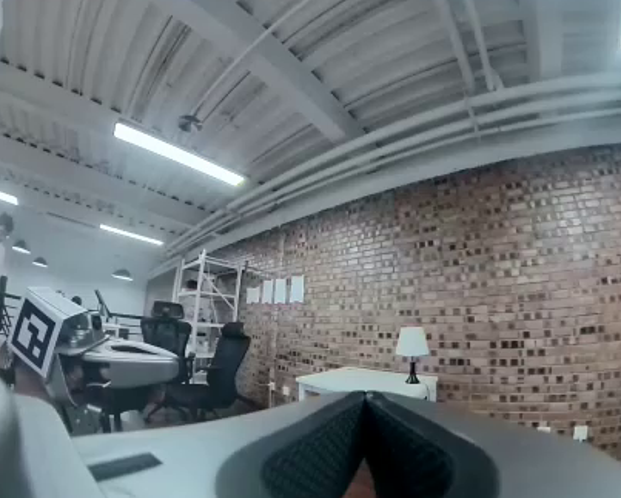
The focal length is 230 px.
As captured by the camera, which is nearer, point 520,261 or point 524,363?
point 524,363

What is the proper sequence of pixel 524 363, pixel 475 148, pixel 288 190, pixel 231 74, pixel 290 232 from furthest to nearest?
1. pixel 290 232
2. pixel 288 190
3. pixel 231 74
4. pixel 475 148
5. pixel 524 363

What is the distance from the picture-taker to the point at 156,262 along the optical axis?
5.980 m

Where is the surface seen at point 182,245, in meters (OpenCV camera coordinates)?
(-2.697, -0.098, 4.849)

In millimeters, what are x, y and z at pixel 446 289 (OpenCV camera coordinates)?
(944, 275, 1425)

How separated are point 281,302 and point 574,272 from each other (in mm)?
2672

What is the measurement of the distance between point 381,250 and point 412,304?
540 mm

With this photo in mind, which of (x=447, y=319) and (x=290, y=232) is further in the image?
(x=290, y=232)

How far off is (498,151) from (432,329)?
1484mm

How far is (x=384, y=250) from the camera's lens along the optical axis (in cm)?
187.7

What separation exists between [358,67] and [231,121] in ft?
4.208

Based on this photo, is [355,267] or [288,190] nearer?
[355,267]

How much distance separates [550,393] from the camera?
73.9cm

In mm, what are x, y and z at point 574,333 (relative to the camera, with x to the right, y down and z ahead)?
(1512, 477, 749)

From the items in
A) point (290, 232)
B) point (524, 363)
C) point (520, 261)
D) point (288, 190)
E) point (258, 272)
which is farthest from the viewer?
point (258, 272)

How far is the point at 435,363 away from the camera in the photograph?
1.331m

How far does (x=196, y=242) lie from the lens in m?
5.088

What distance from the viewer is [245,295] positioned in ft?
10.549

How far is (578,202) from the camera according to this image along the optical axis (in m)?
0.885

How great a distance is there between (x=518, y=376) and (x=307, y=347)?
182.6 cm

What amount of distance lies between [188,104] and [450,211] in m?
2.492

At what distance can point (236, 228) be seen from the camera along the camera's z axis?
3930mm

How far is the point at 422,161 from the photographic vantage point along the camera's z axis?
1.831 meters
